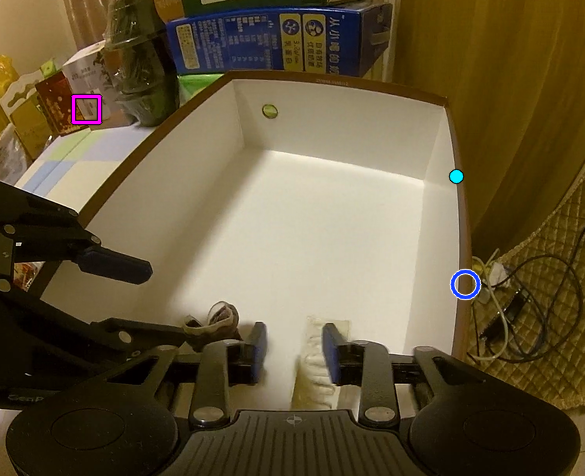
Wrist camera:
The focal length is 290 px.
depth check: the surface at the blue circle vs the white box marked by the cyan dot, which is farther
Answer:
the white box marked by the cyan dot
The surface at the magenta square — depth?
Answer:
about 0.464 m
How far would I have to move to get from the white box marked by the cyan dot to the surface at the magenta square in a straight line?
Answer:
about 0.662 m
